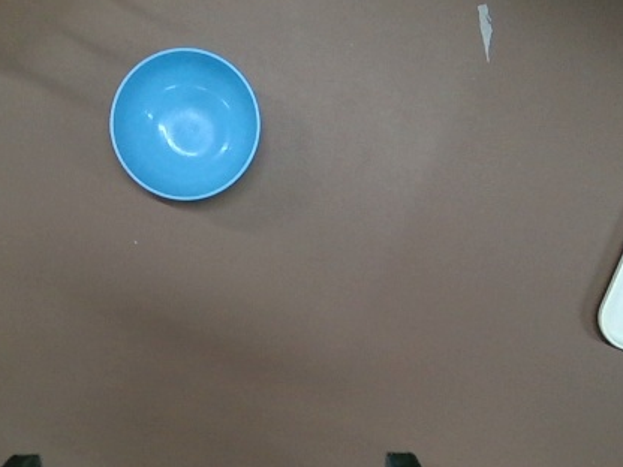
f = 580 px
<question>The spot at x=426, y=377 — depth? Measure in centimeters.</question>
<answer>~60.2 cm</answer>
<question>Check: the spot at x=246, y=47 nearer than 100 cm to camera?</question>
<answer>yes</answer>
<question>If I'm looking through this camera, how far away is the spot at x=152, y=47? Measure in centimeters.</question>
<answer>~55.2 cm</answer>
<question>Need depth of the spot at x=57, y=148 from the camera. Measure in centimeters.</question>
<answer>~55.1 cm</answer>
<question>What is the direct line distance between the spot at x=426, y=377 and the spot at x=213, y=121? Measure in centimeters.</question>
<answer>~33.3 cm</answer>
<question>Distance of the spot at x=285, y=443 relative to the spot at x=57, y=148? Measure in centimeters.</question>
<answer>~37.7 cm</answer>
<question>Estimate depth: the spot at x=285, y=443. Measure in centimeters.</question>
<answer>~59.4 cm</answer>
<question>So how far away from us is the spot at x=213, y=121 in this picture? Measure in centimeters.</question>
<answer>~54.8 cm</answer>
